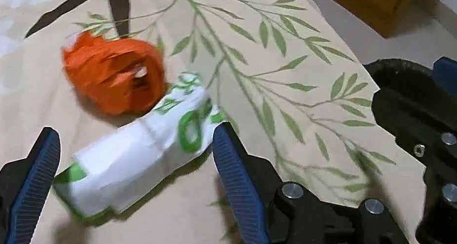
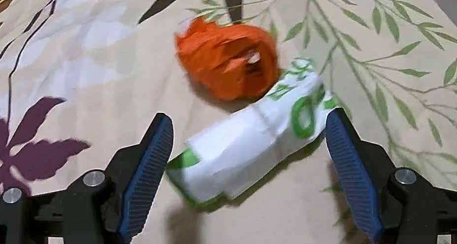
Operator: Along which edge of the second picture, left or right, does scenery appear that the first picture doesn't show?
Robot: Left
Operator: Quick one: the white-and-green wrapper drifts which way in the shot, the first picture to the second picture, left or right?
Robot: Right
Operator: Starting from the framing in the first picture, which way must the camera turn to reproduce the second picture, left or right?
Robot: Left
